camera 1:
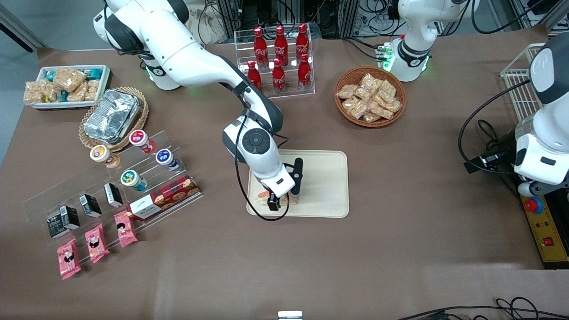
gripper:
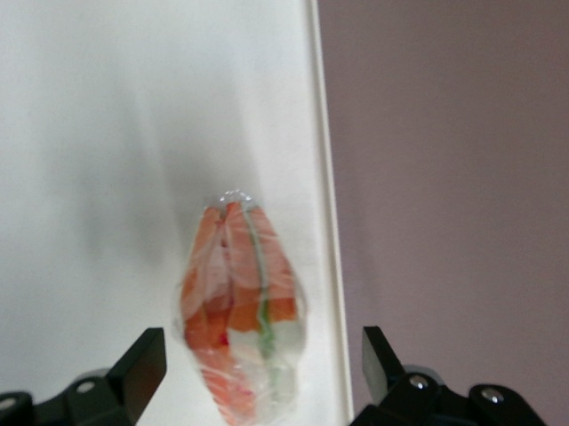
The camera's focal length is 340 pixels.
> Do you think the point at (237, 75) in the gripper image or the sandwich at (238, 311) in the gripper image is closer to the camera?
the sandwich at (238, 311) in the gripper image
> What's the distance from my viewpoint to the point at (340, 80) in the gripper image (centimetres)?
about 24.6cm
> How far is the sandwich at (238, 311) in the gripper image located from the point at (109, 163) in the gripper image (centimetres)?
about 14.0cm
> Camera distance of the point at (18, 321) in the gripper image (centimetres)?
about 21.7cm
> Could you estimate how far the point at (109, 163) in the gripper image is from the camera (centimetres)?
about 22.3cm
